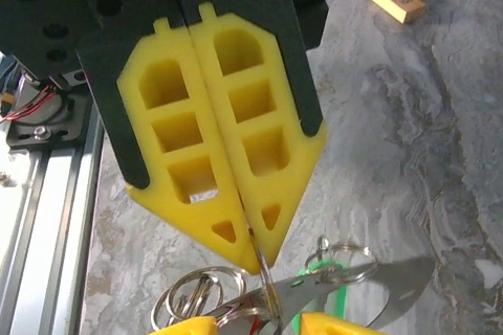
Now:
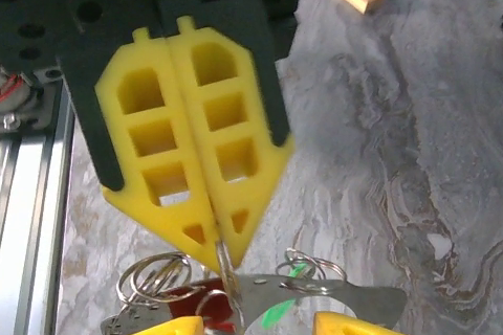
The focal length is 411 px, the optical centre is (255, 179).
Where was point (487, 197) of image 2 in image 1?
out of view
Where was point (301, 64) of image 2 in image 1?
[336, 76]
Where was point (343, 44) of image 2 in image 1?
[381, 55]
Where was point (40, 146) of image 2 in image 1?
[69, 158]
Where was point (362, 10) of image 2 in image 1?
[401, 20]
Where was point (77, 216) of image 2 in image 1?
[103, 230]
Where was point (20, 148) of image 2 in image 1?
[49, 160]
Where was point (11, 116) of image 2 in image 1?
[41, 127]
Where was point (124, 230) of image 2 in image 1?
[150, 247]
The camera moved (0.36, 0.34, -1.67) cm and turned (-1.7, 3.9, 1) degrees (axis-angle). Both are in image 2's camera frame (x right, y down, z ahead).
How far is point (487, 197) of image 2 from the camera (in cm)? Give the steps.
Same point in image 1: out of view, so can't triangulate
Estimated depth ≈ 34.4 cm
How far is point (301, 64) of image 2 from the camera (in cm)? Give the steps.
Same point in image 1: (336, 76)
Lens distortion: small
Without the rotation = (336, 76) rotated by (1.7, -3.9, -1) degrees = (306, 63)
Parallax in x = 306 − 301 = 5 px, too small to triangulate
Estimated depth ≈ 42.7 cm
